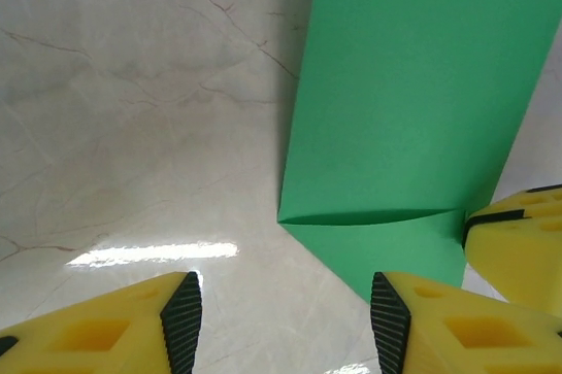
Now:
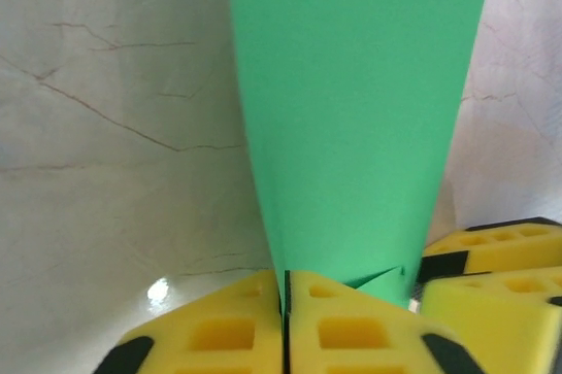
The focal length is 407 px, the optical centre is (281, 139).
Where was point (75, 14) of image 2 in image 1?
[279, 8]
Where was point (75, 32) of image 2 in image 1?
[278, 18]
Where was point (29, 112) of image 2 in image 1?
[253, 66]
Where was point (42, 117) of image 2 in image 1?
[258, 70]
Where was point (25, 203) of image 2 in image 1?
[246, 123]
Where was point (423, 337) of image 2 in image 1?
on the gripper
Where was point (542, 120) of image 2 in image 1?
out of view
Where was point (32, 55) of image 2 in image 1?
[257, 31]
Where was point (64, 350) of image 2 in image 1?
[256, 224]
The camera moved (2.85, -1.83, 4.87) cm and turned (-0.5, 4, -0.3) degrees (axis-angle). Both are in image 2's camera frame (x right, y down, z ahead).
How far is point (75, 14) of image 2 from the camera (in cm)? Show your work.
Same point in image 1: (279, 8)
Lens distortion: small
With the camera's turn undone = (279, 8) rotated by (0.5, -4, 0.3) degrees = (251, 4)
Parallax in x = 251 − 75 = 176 px
Pixels from centre = 251 − 281 = -30 px
Depth = (focal length × move right − pixels from centre × move ahead) ÷ parallax = (407 × 2.85 − (-30) × 4.87) ÷ 176 = (1159.95 − (-146.1)) ÷ 176 = 1306.05 ÷ 176 = 7.4 cm
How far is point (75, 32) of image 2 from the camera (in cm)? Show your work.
Same point in image 1: (278, 18)
Lens distortion: small
With the camera's turn undone = (278, 18) rotated by (0.5, -4, 0.3) degrees = (250, 14)
Parallax in x = 250 − 75 = 175 px
Pixels from centre = 250 − 281 = -31 px
Depth = (focal length × move right − pixels from centre × move ahead) ÷ parallax = (407 × 2.85 − (-31) × 4.87) ÷ 175 = (1159.95 − (-150.97)) ÷ 175 = 1310.92 ÷ 175 = 7.5 cm
